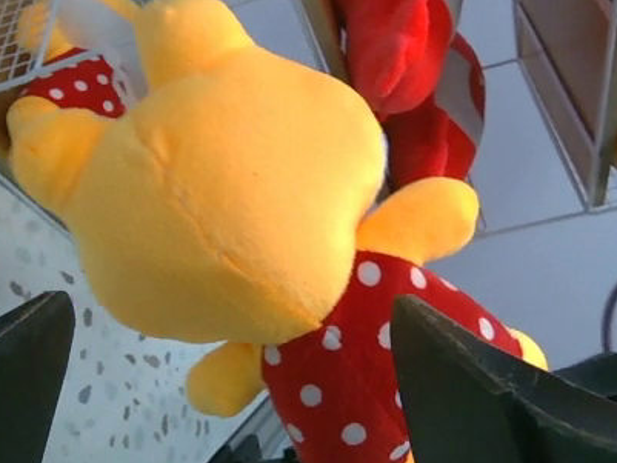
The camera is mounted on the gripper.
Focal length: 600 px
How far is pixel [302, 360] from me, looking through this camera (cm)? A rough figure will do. Its depth is about 19 cm.
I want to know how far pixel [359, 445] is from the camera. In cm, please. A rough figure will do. Somewhere near 19 cm.
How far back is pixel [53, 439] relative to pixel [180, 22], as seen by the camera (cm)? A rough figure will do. 23 cm more distance.
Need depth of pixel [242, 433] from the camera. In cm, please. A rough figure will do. Pixel [242, 433] sits about 74 cm away.
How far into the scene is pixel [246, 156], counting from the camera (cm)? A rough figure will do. I'd estimate 17 cm.
